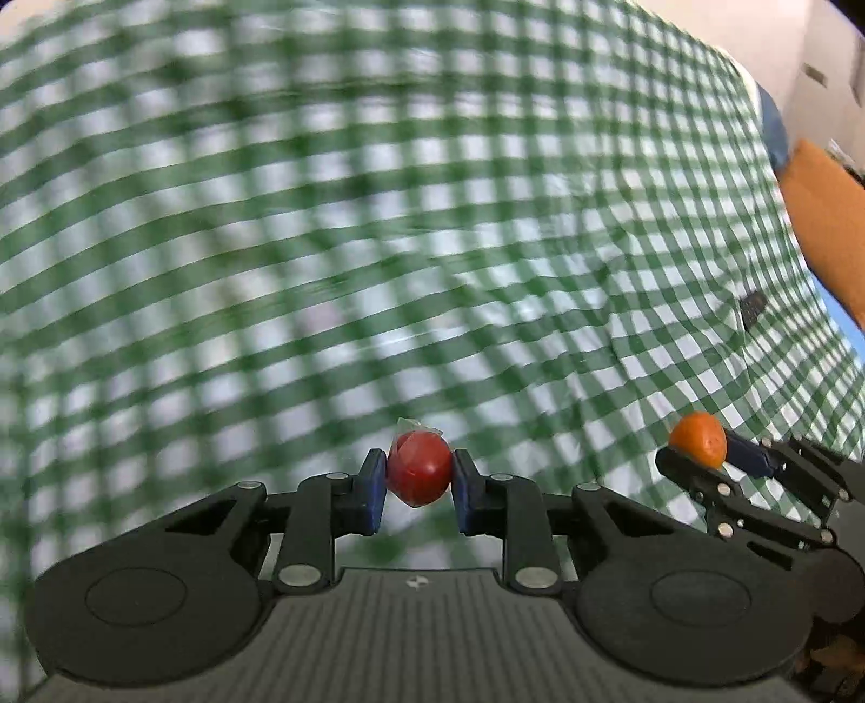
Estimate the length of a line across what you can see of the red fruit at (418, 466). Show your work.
Physical span ≈ 2.7 cm
Edges: (418, 430), (418, 506)
Span in the image = 506 - 430 = 76 px
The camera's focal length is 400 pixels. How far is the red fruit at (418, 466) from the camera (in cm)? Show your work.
Depth = focal length × physical span / span in the image = 400 × 2.7 / 76 = 14.2 cm
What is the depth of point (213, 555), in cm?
5.9
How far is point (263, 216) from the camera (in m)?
0.39
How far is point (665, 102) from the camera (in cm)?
52.4
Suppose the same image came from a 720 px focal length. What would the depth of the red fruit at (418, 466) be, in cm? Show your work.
Depth = focal length × physical span / span in the image = 720 × 2.7 / 76 = 25.6 cm
